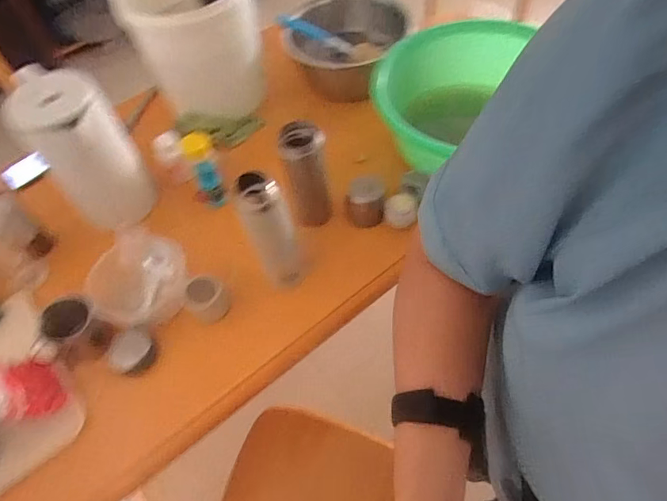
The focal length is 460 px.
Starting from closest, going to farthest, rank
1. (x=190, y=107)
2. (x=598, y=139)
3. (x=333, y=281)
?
(x=598, y=139), (x=333, y=281), (x=190, y=107)

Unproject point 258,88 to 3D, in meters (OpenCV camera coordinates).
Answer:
(-0.155, -0.333, 0.980)

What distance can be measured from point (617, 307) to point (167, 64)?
3.131 ft

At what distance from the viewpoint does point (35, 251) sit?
34.32 inches

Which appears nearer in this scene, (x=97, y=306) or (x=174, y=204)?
(x=97, y=306)

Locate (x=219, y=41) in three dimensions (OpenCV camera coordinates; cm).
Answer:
(-21.0, -38.2, 87.9)

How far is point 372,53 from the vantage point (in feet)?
3.367

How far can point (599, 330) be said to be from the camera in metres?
0.215

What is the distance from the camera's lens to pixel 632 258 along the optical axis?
192 millimetres

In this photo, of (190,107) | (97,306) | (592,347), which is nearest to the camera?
(592,347)

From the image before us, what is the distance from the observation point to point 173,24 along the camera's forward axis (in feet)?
2.780

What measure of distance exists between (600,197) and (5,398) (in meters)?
0.711

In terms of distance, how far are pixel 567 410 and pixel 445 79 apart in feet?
2.787

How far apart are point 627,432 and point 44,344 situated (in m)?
0.744

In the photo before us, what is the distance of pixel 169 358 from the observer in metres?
0.722

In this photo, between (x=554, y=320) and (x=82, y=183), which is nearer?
(x=554, y=320)

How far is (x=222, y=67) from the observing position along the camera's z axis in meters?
0.933

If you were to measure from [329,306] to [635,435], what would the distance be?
0.593m

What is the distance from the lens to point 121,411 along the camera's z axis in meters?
0.673

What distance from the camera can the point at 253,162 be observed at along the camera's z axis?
990 millimetres

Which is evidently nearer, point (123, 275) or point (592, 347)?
point (592, 347)

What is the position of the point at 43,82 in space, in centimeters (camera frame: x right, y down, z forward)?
(-47.1, -26.9, 77.1)

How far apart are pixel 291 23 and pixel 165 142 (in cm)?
39.2
